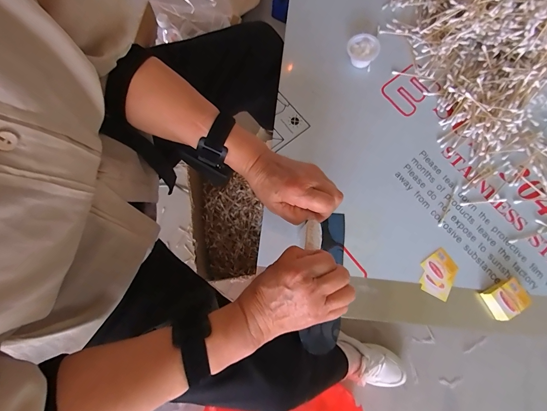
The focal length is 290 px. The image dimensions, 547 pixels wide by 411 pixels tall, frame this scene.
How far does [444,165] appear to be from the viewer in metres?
0.45

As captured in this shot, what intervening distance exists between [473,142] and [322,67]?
0.928 ft

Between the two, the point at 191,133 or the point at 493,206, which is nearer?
the point at 191,133

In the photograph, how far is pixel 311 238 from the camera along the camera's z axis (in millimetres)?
362

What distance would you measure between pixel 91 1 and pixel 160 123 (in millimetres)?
123

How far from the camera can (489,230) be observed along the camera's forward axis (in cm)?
43.0

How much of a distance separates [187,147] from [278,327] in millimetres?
246

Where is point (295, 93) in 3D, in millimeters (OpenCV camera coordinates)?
(39, -189, 483)

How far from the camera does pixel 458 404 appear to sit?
2.647 feet

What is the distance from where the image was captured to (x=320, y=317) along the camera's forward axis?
307 millimetres

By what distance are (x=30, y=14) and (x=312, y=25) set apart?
44.9cm

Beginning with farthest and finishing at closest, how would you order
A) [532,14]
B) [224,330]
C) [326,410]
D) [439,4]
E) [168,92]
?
[326,410]
[439,4]
[532,14]
[168,92]
[224,330]

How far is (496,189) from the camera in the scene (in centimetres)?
44.1

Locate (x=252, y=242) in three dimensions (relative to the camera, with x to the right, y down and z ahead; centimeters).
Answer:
(-5.6, 10.1, 83.6)

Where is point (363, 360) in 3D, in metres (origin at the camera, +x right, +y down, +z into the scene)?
(0.223, 0.376, 0.714)

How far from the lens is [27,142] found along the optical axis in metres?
0.19

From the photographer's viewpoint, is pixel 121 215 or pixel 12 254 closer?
pixel 12 254

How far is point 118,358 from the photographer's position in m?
0.27

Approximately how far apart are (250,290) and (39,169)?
209mm

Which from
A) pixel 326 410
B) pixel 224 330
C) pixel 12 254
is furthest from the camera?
pixel 326 410

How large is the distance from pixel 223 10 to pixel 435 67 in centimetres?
75.1

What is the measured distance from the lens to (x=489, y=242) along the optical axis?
0.43 m

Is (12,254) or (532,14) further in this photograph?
(532,14)
